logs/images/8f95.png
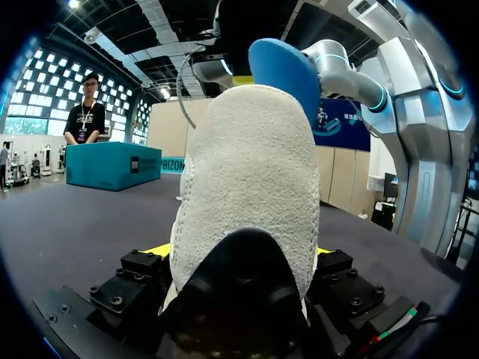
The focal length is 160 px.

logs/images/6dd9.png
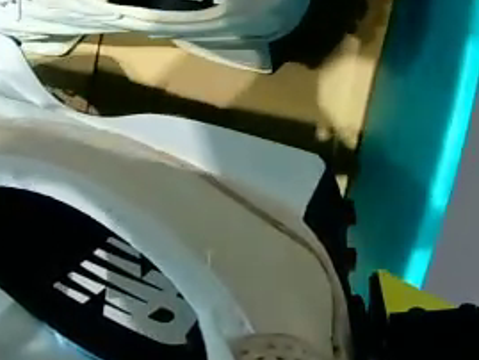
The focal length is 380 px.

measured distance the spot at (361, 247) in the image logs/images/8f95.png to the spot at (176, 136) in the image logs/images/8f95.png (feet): 8.7
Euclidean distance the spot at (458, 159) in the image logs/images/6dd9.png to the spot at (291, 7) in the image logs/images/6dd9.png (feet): 0.3
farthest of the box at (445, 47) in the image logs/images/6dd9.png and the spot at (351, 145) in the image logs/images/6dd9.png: spot at (351, 145) in the image logs/images/6dd9.png
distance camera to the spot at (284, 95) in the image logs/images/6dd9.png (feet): 0.8
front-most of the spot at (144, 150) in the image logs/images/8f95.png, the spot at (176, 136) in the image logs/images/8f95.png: spot at (144, 150) in the image logs/images/8f95.png
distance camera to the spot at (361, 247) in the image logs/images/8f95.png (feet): 0.5
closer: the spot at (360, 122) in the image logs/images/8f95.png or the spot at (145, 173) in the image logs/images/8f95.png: spot at (145, 173) in the image logs/images/8f95.png
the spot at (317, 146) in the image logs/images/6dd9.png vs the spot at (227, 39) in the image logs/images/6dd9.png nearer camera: spot at (227, 39) in the image logs/images/6dd9.png
